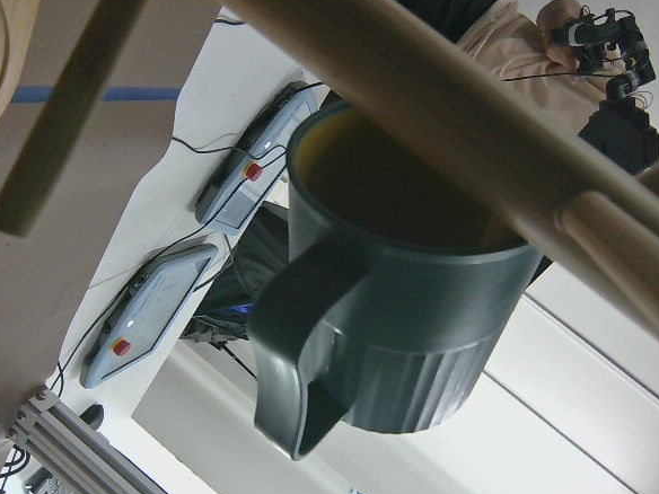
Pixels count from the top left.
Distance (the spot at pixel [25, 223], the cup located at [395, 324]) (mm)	94
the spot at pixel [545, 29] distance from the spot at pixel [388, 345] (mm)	1377
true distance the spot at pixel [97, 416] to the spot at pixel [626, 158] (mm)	1179
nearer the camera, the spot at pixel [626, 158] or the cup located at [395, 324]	cup located at [395, 324]
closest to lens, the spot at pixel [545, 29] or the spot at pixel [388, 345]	spot at pixel [388, 345]
